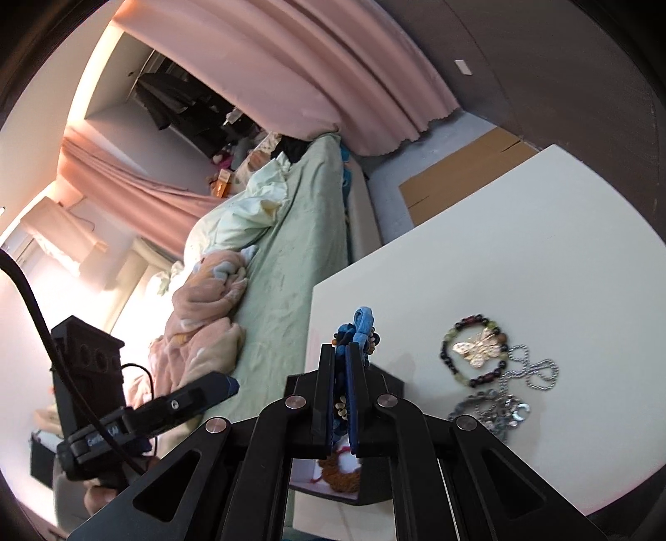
- The point at <296, 76> from the gold butterfly seen at <477, 350>, distance, in metres? Tell me briefly. Don't guess: give "null" if it isn't shown.
- Approximately 1.556 m.
- Give the pixel coordinates of a pink blanket. Don't guess: give "null" if it isn't shown.
- <204, 316>
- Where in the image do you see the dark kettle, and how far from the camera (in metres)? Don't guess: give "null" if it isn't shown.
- null
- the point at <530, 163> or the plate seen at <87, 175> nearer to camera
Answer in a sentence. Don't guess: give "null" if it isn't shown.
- null
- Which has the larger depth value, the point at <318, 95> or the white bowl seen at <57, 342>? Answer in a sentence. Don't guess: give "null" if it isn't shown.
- null
